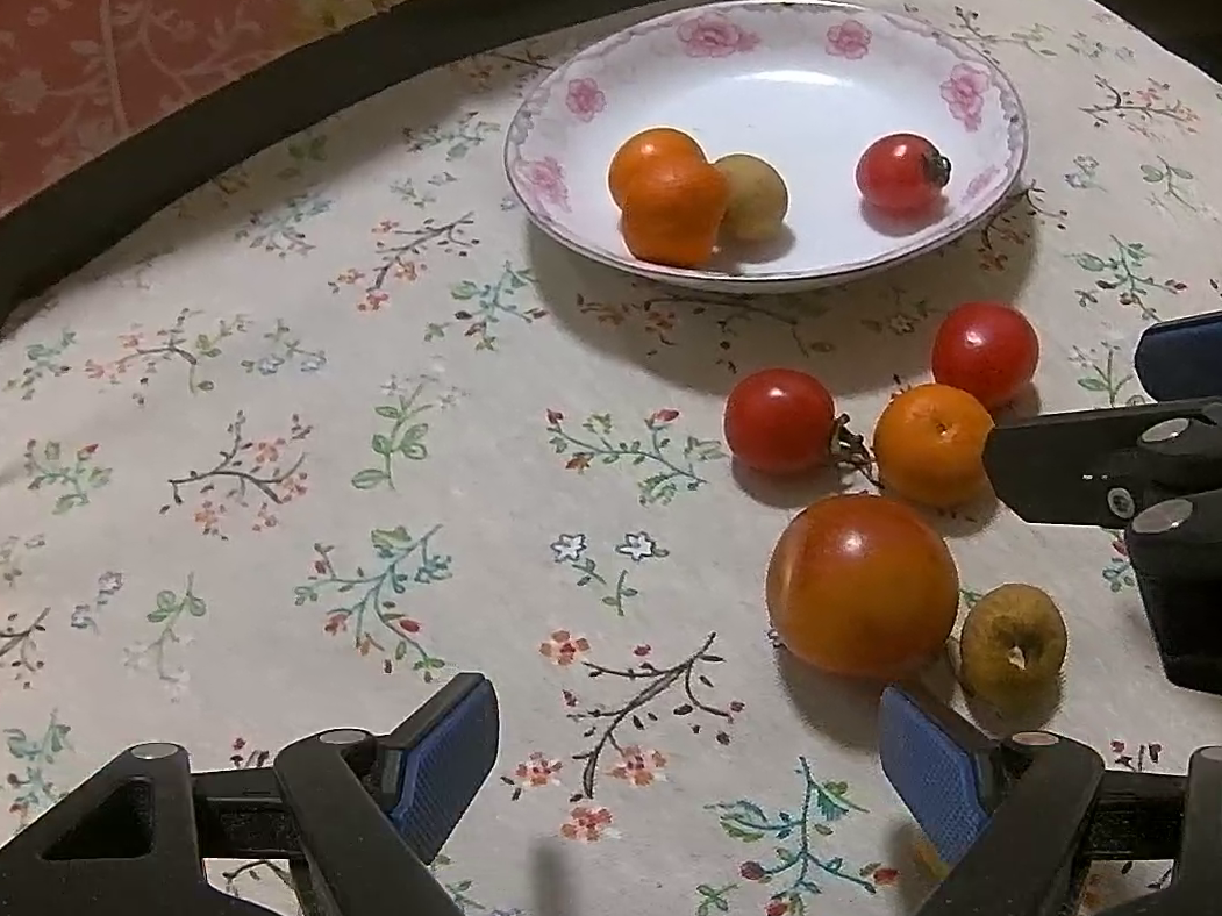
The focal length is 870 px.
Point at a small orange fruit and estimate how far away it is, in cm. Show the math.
Position in the image: (673, 204)
Endpoints: (621, 202), (722, 217)
Size in pixels = √((722 - 621)² + (217 - 202)²) = 102 px
Actual size ≈ 3.0 cm
Depth = focal length × actual size / size in pixels = 870 × 3.0 / 102 = 25.6 cm
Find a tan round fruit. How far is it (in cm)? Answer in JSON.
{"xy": [757, 193], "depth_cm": 26.1}
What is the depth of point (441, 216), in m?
0.319
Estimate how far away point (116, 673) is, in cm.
21.5
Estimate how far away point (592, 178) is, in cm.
30.1
